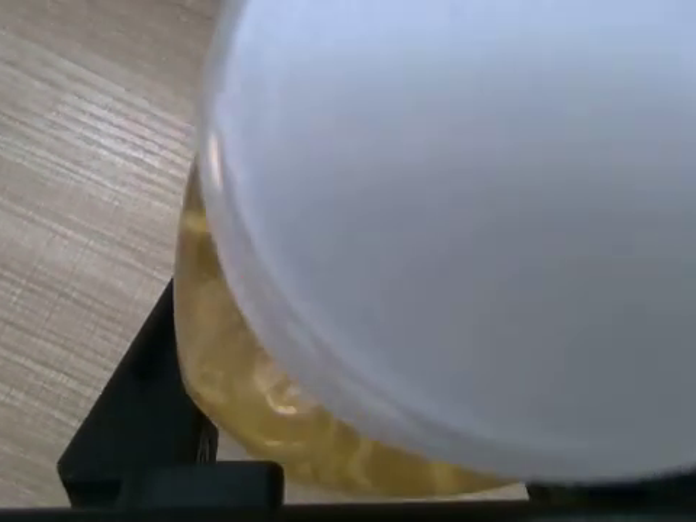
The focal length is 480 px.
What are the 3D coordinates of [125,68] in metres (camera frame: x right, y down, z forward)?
(-0.100, -0.086, 0.204)

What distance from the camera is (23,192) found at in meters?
0.186

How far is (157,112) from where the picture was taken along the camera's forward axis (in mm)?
201

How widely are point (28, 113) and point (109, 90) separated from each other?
36mm

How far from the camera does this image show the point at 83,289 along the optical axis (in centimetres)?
18.1

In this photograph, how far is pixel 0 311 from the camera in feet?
0.575

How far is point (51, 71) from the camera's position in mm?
199

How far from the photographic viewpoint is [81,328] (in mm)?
178

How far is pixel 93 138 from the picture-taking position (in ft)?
0.639

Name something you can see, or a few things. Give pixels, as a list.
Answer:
- white lid (500, 218)

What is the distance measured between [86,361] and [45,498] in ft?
0.161

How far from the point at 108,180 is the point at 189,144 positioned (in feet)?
0.123

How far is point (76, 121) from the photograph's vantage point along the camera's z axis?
0.641ft

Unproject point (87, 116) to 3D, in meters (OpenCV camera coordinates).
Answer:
(-0.113, -0.063, 0.196)

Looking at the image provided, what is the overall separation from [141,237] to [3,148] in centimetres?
7.2
